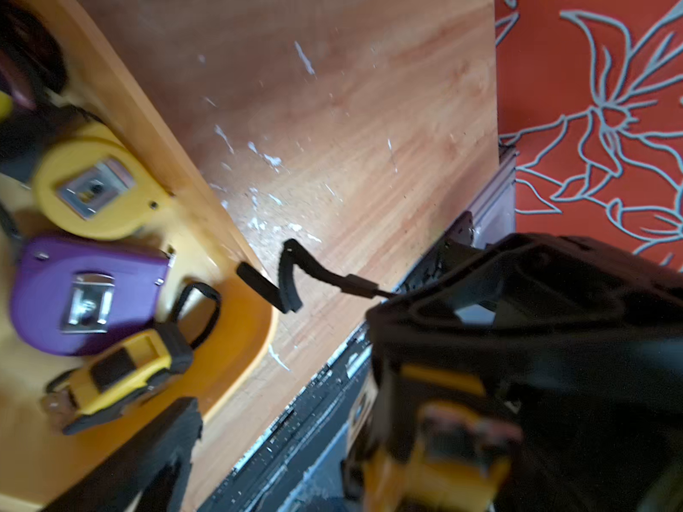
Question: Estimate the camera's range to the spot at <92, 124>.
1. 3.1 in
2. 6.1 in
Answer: 2. 6.1 in

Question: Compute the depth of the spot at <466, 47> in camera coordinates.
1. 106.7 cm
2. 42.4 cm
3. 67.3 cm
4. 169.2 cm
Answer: 2. 42.4 cm

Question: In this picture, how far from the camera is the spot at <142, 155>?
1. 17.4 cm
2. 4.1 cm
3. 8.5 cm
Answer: 1. 17.4 cm

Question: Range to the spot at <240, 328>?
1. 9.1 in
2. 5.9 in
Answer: 1. 9.1 in

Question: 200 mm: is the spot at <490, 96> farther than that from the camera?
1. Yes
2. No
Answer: 1. Yes

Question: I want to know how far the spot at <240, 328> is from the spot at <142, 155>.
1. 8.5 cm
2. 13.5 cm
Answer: 2. 13.5 cm

